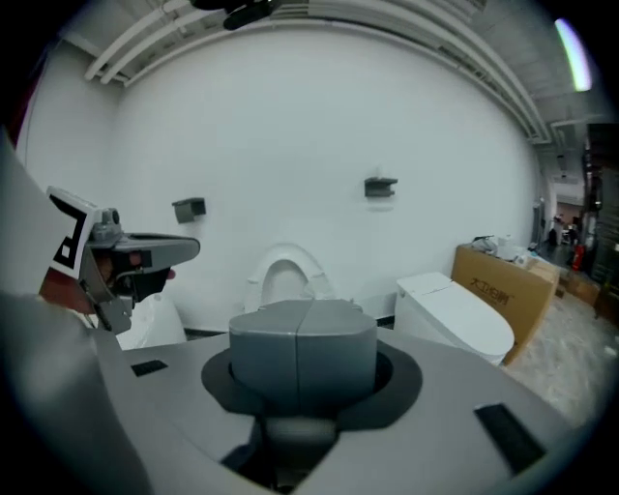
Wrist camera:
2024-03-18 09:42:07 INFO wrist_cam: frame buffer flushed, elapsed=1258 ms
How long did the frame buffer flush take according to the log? The log says the flush took 1258 ms.
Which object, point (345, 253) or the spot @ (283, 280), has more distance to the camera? Point (345, 253)
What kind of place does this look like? An indoor space with toilets along a white wall
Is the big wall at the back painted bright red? No, it's white.
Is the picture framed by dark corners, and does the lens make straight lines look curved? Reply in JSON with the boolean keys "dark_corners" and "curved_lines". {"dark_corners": true, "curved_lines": true}
